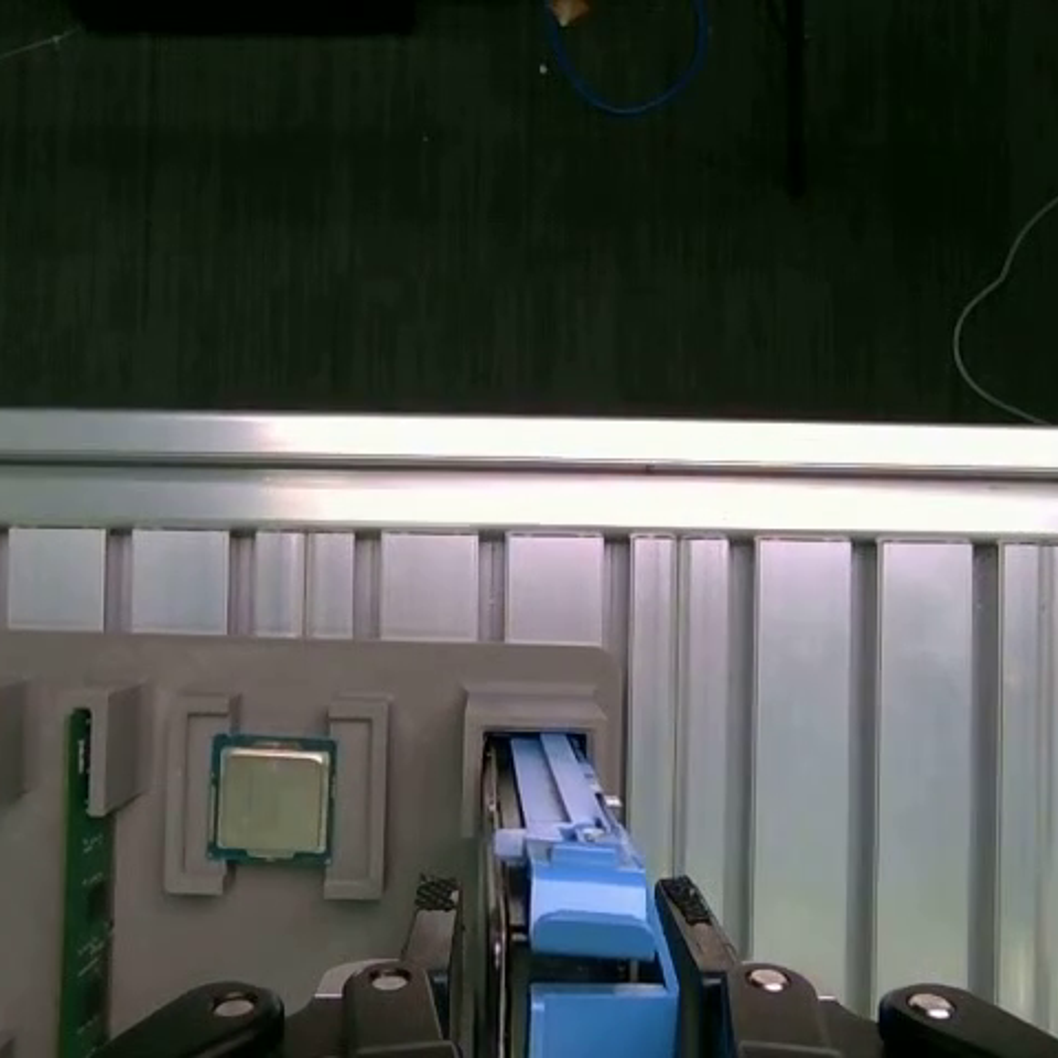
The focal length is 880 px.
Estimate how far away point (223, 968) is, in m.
0.265
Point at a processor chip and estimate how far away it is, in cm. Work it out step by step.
Position in the image: (272, 783)
Edges: (271, 861), (273, 738)
Size in the image = sqrt((273 - 271)^2 + (861 - 738)^2) = 123 px
Actual size ≈ 3.6 cm
Depth = focal length * actual size / size in the image = 880 * 3.6 / 123 = 25.8 cm
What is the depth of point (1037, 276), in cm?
112.4
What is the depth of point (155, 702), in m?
0.264
